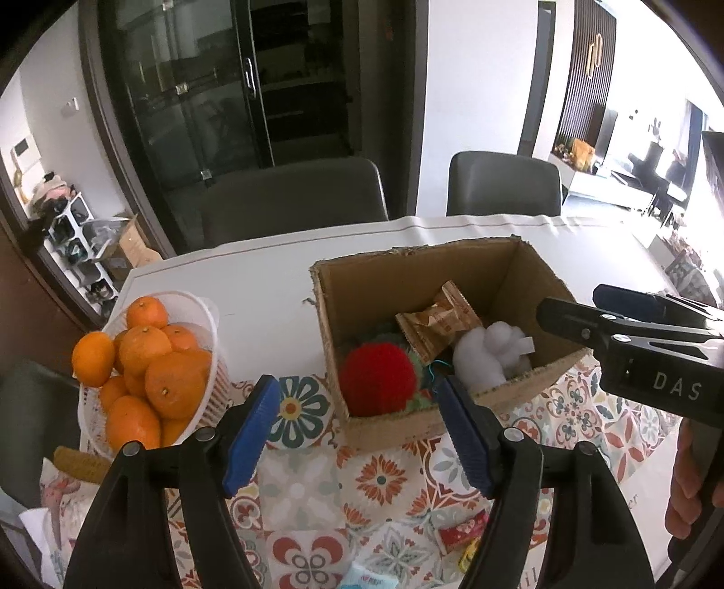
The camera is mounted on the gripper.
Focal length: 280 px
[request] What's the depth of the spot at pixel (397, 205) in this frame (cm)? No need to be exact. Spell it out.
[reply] One hundred sixty-six centimetres.
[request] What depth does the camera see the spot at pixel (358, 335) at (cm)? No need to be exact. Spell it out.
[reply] Thirty-three centimetres.
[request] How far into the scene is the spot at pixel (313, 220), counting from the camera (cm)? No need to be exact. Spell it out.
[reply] Fifty-two centimetres.
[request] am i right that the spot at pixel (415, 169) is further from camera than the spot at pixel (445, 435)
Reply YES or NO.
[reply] YES.
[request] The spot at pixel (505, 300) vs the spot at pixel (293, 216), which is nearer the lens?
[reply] The spot at pixel (505, 300).
